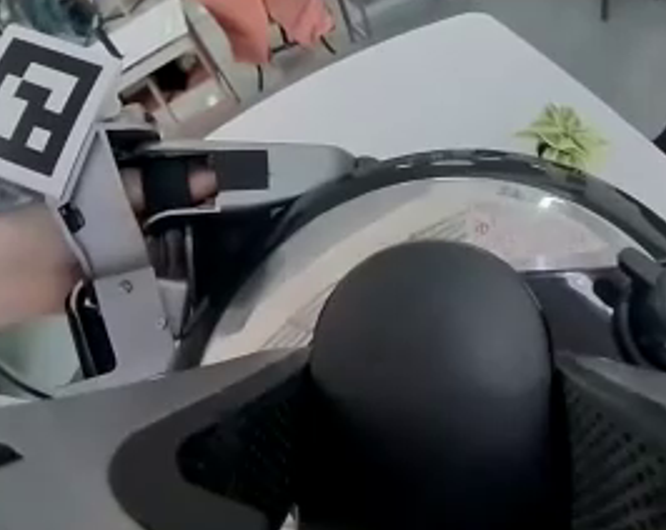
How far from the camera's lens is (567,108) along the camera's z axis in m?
0.311

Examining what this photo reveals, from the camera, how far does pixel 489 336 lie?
0.258 ft

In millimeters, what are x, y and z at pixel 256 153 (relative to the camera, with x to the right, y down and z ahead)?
(-39, -53, 186)

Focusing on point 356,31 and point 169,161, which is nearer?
point 169,161

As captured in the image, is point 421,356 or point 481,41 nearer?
point 421,356

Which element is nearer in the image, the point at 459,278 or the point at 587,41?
the point at 459,278

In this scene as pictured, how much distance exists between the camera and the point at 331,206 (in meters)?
0.187

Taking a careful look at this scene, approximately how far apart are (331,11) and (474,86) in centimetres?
194.7

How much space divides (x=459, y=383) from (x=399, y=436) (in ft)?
0.058

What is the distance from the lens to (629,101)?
3.596 ft

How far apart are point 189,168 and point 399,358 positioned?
0.146 metres

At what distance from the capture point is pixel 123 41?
147.2cm

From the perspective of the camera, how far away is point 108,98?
15.9 centimetres

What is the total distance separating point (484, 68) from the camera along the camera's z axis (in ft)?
1.453

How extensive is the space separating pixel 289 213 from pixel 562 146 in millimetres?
270

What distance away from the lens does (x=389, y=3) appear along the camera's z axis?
182.3 cm

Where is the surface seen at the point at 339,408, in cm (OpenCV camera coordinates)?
(0.1, 3.3, 8.9)

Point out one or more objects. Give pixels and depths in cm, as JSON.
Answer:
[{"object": "round black lid knob", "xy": [434, 398], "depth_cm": 7.9}]
